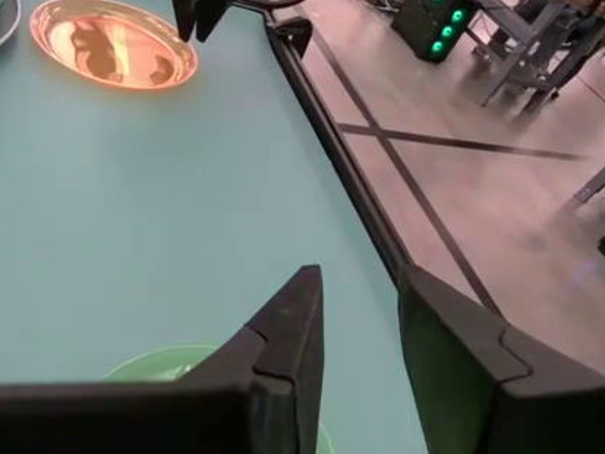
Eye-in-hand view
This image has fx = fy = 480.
- z offset the spot at pixel x=342, y=286 from the spot at pixel x=415, y=346 (m): 0.31
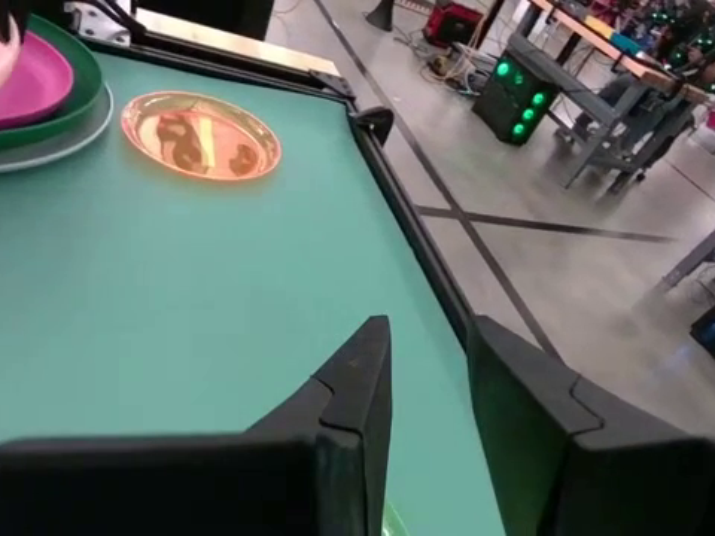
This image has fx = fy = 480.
- z offset the spot at pixel x=684, y=107 from the spot at pixel x=121, y=301 (m): 3.00
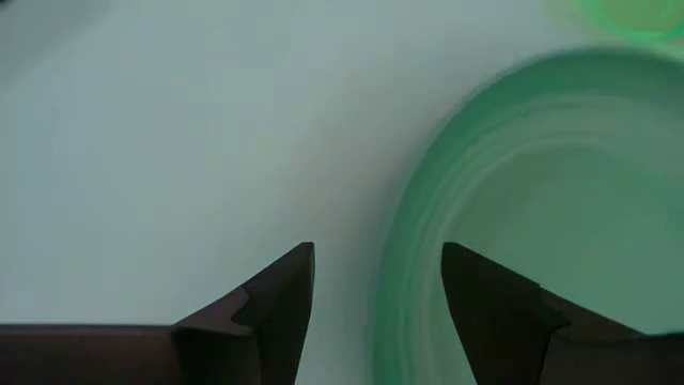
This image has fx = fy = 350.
- z offset the spot at pixel x=452, y=46 from the spot at pixel x=67, y=103 (m): 0.04
